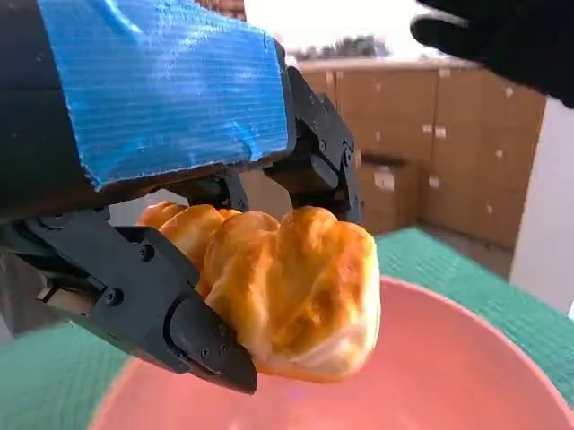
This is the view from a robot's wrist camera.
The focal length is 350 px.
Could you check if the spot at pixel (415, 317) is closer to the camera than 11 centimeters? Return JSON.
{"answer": false}

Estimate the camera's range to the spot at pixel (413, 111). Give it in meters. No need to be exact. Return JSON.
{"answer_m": 1.62}

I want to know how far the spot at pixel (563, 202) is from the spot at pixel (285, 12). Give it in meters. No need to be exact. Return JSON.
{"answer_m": 2.32}

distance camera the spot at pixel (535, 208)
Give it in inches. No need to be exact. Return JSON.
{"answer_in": 29}

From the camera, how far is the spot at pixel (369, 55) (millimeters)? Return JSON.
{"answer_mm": 1986}

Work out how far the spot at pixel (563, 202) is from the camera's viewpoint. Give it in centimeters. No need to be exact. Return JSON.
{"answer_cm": 70}

